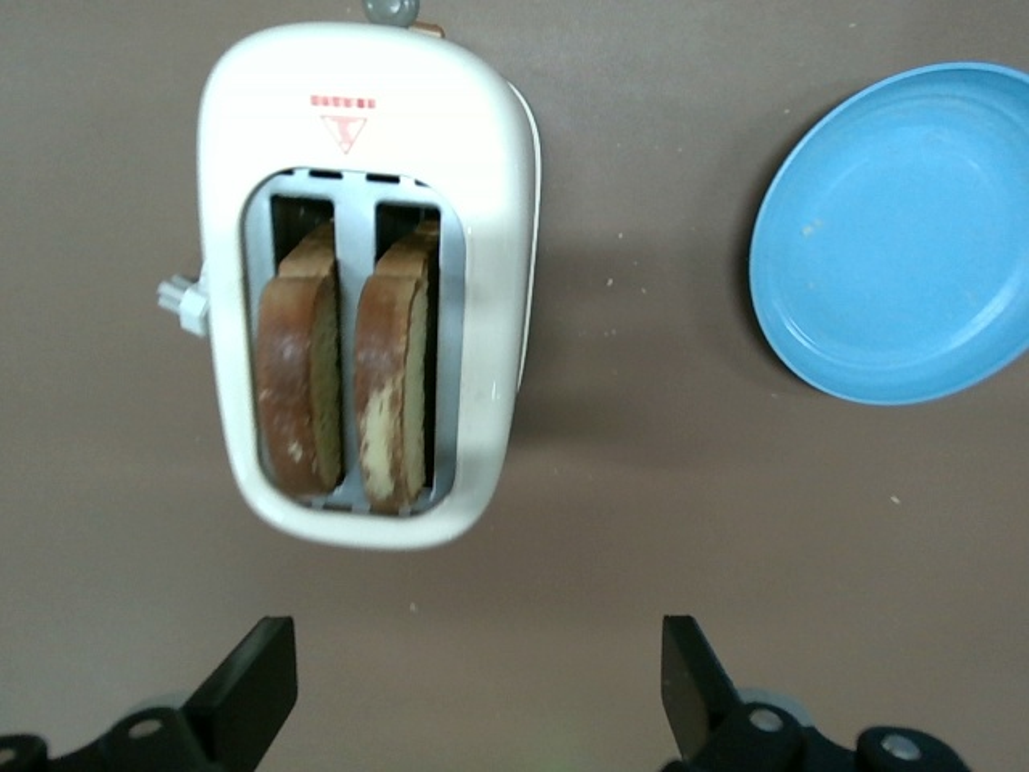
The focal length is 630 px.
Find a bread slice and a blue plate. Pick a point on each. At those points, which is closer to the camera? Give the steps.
Bread slice: at (298, 317), depth ≈ 22.6 cm
Blue plate: at (891, 245), depth ≈ 38.3 cm
Compare the depths: 22.6 < 38.3
Closer: bread slice
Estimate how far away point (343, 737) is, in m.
0.57
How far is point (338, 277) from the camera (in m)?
0.25
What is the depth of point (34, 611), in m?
0.53
